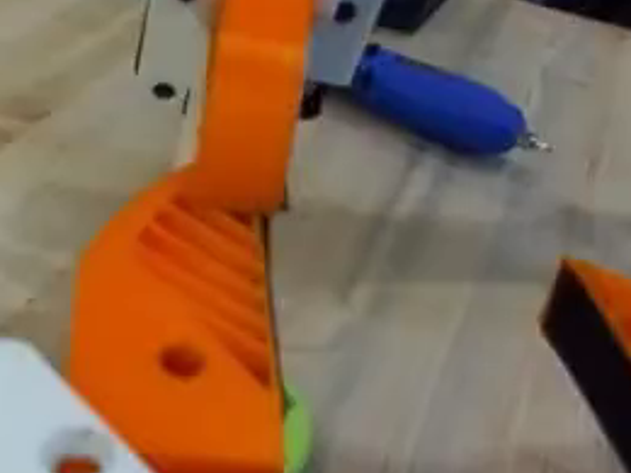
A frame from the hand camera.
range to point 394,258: 51.4 centimeters
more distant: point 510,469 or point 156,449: point 510,469
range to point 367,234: 52.7 centimeters
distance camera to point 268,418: 14.6 centimeters
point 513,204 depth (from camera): 59.3 centimeters
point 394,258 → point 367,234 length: 2.3 centimeters
